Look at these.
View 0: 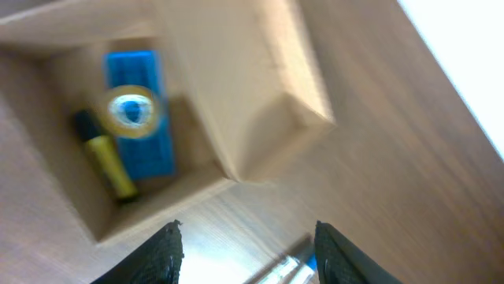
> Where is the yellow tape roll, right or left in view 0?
left
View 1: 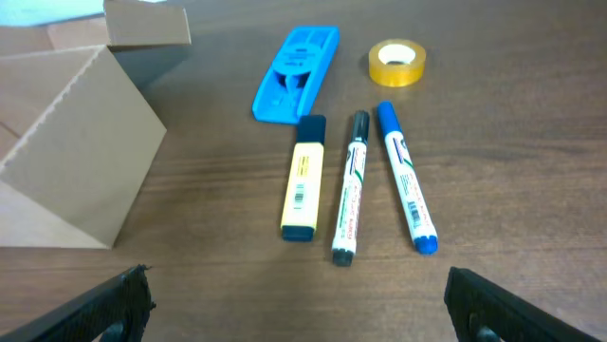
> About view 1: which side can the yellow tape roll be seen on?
right
